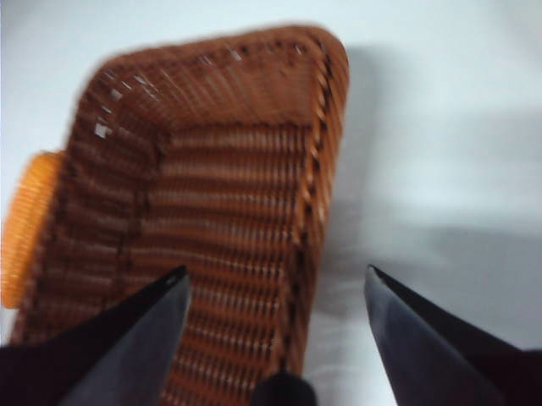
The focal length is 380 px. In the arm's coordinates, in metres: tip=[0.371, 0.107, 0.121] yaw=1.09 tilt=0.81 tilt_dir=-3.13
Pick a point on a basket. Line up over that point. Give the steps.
Basket: at (220, 195)
Going straight down, the gripper lands at: (354, 297)
Gap right in the picture ≈ -0.084 m
Gap up in the picture ≈ 0.068 m
Picture right, in the arm's axes = (cos(yaw), sin(yaw)) = (cos(1.09), sin(1.09)) = (0.462, 0.887)
Picture up, in the arm's axes = (-sin(yaw), cos(yaw)) = (-0.887, 0.462)
Move = gap right × picture right + gap up × picture up = -0.084 × (0.462, 0.887) + 0.068 × (-0.887, 0.462) = (-0.099, -0.043) m
Goal = tip + move = (0.371, 0.107) + (-0.099, -0.043) = (0.272, 0.064) m
Distance to move = √((-0.099)² + (-0.043)²) = 0.108 m
Already lined up (within 0.02 m)? 0.108 ≥ 0.02, so no
